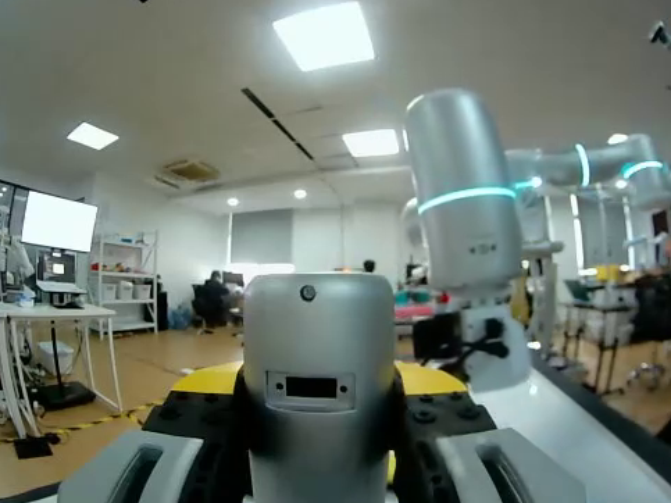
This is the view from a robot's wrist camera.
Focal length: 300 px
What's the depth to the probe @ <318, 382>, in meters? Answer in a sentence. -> The range from the camera to the probe @ <318, 382> is 0.076 meters.
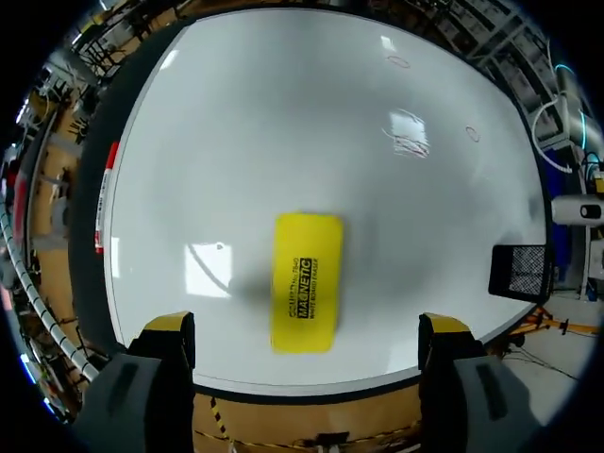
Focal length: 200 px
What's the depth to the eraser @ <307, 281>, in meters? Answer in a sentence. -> The range from the camera to the eraser @ <307, 281> is 0.139 meters.
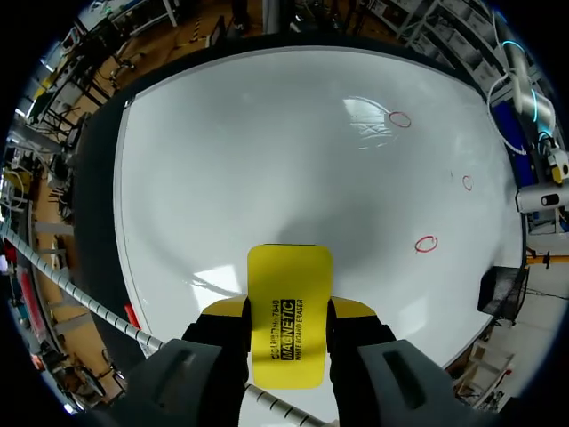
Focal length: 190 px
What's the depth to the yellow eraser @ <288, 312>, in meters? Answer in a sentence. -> The range from the camera to the yellow eraser @ <288, 312> is 0.092 meters.
